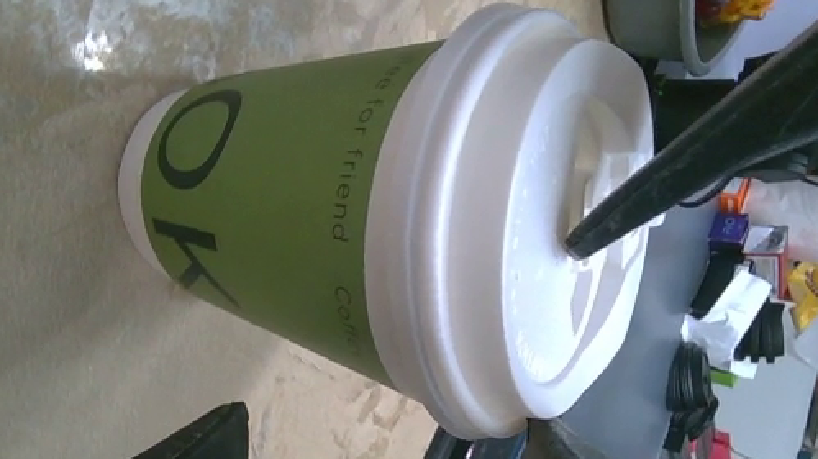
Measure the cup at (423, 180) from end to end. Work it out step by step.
Real span ≈ 11.4 cm
Edge pixels: (231, 77), (635, 294)
Apparent span = √((635 - 231)² + (294 - 77)²) = 459 px
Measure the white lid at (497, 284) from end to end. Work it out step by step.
Real span ≈ 8.2 cm
Edge pixels: (472, 437), (543, 11)
Apparent span = √((543 - 472)² + (437 - 11)²) = 432 px
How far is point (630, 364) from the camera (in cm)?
63.2
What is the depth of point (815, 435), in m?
2.321
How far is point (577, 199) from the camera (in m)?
0.131
